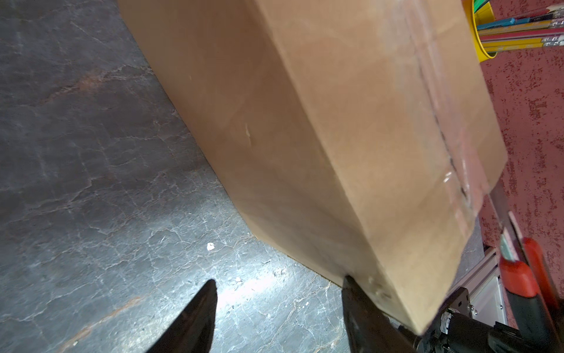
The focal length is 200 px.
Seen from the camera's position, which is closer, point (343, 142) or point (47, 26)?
point (343, 142)

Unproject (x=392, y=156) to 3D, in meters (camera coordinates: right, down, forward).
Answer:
(0.035, -0.005, 0.062)

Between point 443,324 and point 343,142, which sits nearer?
point 343,142

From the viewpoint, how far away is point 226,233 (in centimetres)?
20.1

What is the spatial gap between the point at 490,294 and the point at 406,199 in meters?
0.688

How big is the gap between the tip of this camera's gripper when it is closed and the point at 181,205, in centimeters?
13.0

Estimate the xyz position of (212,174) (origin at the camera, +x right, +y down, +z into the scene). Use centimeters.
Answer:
(-6.8, -0.1, 19.9)

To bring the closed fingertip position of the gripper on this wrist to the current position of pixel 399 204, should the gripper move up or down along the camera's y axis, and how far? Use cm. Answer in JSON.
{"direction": "up", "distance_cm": 4.2}

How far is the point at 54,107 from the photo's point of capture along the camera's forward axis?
0.149 metres

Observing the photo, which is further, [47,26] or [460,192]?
[47,26]

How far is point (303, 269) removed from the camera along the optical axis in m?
0.241

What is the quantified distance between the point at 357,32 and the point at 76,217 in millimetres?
210

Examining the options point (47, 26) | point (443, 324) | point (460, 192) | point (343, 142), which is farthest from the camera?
point (443, 324)

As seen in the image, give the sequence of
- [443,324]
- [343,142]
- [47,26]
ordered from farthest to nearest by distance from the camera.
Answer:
1. [443,324]
2. [47,26]
3. [343,142]

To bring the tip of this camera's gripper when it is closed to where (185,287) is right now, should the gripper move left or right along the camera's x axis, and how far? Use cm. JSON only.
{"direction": "left", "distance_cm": 8.5}

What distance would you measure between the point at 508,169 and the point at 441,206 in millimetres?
653

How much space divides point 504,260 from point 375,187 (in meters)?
0.122

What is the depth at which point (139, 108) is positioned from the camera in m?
0.174

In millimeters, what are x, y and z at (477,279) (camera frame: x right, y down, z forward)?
(465, 229, 467)

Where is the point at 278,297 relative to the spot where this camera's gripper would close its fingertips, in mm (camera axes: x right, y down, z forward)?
(-1, 77, 129)

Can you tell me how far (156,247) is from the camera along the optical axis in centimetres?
17.2

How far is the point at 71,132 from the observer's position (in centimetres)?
15.2

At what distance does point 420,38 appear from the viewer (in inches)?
2.73

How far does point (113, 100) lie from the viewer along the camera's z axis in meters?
0.166

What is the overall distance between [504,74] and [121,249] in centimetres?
79.1

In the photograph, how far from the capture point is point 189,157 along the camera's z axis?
19.0cm

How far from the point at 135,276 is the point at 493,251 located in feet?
2.574
